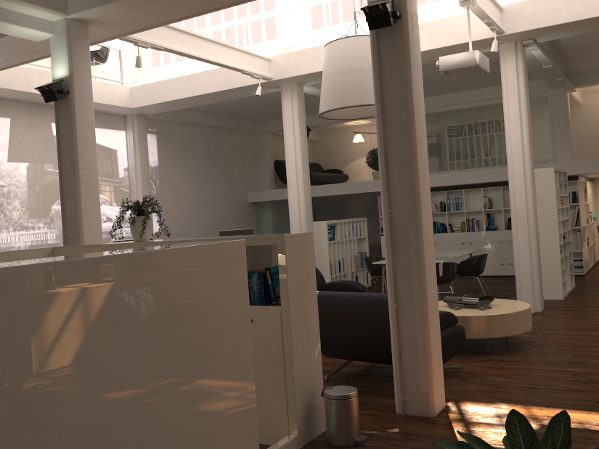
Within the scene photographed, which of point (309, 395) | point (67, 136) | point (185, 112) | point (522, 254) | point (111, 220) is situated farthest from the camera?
point (185, 112)

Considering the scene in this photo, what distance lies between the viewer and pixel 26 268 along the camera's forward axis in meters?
3.38

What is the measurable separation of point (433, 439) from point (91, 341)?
11.2 ft

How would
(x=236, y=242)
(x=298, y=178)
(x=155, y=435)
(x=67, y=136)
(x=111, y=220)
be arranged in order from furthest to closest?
(x=111, y=220)
(x=298, y=178)
(x=67, y=136)
(x=236, y=242)
(x=155, y=435)

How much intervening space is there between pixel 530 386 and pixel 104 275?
5270mm

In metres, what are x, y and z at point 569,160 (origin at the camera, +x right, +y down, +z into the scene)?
(7.23, -1.72, 17.47)

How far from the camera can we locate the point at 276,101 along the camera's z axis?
1811 centimetres

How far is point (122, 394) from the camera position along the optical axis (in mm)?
3936

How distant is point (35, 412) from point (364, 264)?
1363 centimetres

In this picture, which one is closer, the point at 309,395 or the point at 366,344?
the point at 309,395

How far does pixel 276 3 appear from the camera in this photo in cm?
1478

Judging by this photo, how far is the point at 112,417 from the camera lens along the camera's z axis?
3.86 meters

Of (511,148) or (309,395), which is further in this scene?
(511,148)

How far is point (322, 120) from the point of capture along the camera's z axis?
21.0 meters

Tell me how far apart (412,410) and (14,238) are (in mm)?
10235

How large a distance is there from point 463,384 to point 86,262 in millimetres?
5173

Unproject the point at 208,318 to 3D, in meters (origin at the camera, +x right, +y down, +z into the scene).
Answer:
(-0.67, 0.69, 4.72)

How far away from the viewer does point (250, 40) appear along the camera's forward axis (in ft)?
49.9

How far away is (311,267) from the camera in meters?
6.15

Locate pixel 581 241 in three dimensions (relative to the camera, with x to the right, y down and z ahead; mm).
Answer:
(7326, 431, 17016)

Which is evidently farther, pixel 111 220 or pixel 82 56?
pixel 111 220

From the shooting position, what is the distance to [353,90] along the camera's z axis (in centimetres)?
963

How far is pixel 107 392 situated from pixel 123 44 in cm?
1457
